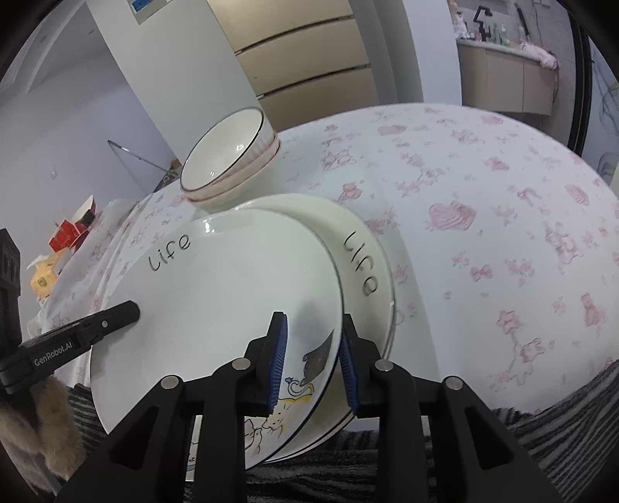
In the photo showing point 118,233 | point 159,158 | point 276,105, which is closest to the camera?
point 118,233

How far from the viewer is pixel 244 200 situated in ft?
0.715

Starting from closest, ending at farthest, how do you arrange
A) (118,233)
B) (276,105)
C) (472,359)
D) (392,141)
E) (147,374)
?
(472,359) → (147,374) → (392,141) → (118,233) → (276,105)

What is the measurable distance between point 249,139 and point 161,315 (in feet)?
0.664

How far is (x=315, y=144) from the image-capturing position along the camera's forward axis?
33.7 centimetres

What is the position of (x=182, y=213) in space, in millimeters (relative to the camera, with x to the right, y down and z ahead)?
(-209, -76, 350)

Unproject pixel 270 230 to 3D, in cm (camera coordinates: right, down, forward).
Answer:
(-2.8, -2.1, 17.3)

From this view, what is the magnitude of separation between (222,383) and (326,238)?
0.407 feet

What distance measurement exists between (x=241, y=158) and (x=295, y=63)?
2.994ft

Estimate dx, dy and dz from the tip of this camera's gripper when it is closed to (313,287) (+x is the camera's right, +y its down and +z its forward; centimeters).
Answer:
(0.2, -2.0, 1.0)

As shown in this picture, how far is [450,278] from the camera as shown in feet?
0.495

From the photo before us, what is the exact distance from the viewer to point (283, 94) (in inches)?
33.60

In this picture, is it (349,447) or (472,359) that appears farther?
(472,359)

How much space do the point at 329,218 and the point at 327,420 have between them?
0.130 m

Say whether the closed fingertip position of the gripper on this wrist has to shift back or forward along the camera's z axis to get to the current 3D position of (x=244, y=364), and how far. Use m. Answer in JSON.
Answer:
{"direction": "back", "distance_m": 0.053}

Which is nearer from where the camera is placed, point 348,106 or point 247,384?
point 247,384

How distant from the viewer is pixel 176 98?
3.866ft

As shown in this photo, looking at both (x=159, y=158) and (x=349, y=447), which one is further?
(x=159, y=158)

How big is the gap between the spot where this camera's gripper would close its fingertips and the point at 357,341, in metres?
0.041

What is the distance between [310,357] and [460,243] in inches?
5.74

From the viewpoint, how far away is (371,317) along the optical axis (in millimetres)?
122

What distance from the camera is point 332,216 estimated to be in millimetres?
168

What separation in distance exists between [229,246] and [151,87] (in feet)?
5.919

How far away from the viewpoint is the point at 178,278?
0.627 ft

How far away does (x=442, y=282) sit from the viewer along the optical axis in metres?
0.152

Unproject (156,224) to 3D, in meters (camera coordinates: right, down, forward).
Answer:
(-0.280, -0.063, 0.369)

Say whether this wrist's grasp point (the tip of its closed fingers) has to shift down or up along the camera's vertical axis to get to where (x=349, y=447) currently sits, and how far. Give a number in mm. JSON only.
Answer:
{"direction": "down", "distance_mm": 56}
